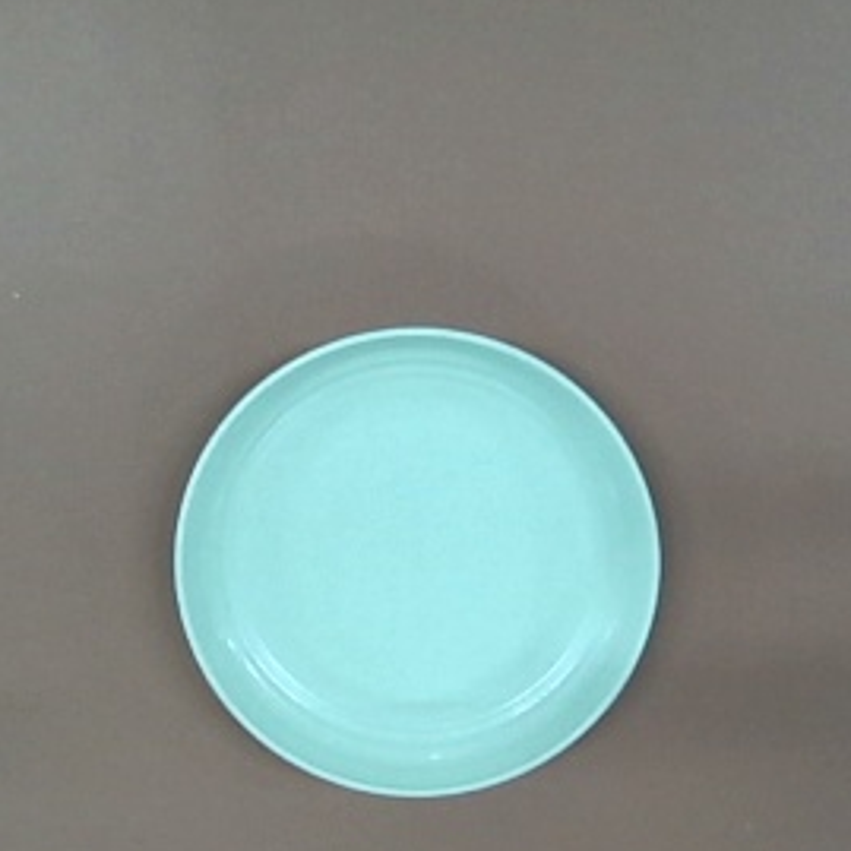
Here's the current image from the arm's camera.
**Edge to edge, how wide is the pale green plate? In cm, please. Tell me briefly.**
Probably around 20.0 centimeters.

